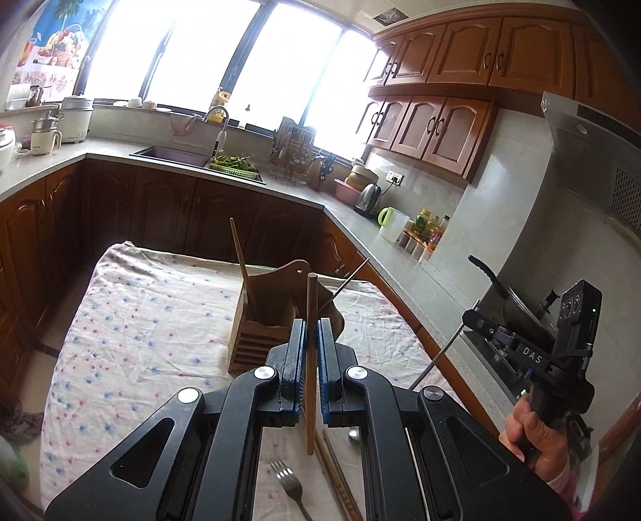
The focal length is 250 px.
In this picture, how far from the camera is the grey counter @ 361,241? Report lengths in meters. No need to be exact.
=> 1.0 metres
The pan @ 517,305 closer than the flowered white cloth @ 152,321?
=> no
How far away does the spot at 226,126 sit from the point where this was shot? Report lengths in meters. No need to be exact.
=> 1.4 metres
